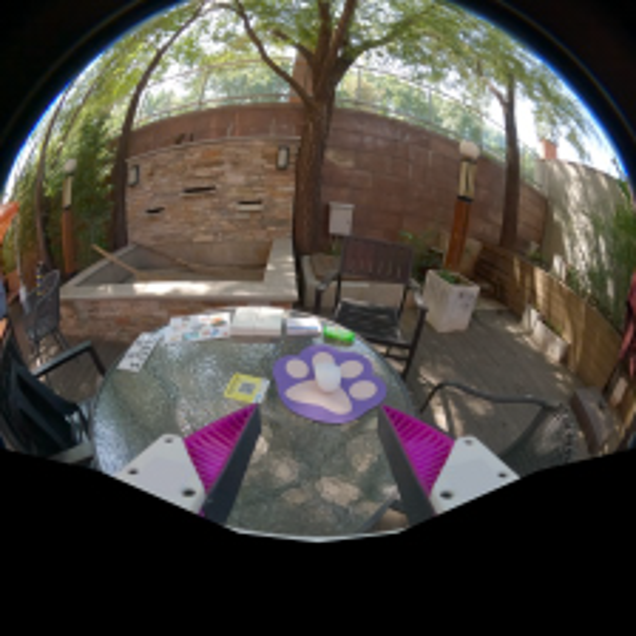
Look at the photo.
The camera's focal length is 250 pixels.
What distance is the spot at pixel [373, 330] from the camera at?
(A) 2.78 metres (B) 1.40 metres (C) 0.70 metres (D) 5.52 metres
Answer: B
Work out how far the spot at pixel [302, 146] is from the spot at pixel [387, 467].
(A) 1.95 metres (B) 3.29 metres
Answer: B
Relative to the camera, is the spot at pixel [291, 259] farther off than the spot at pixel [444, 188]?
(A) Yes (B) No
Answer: B
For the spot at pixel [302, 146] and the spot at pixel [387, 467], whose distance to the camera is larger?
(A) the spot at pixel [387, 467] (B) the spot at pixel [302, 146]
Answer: B
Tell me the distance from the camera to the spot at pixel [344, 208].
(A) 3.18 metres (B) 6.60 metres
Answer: A
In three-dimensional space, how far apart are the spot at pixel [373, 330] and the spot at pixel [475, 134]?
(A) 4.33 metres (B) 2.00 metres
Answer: A
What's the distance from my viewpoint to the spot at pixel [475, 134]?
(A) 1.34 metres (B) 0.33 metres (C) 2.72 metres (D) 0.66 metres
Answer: C
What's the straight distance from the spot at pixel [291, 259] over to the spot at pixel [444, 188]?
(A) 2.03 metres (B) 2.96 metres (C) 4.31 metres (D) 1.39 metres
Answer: B
